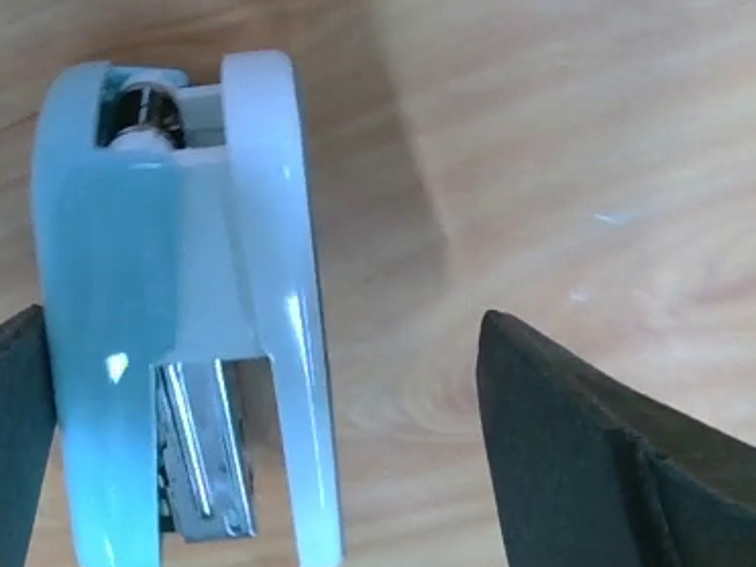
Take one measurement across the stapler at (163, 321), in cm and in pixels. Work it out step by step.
True size ≈ 3.9 cm
Edges: (47, 333), (321, 305)
Size in pixels = √((321 - 47)² + (333 - 305)²) = 275 px
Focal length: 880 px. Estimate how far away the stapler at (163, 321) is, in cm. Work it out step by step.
Depth = focal length · true size / size in pixels = 880 · 3.9 / 275 = 12.5 cm
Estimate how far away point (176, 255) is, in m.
0.12
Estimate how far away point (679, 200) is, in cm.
15.7
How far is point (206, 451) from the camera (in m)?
0.14
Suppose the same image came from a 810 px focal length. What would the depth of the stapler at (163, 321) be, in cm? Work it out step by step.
Depth = focal length · true size / size in pixels = 810 · 3.9 / 275 = 11.5 cm
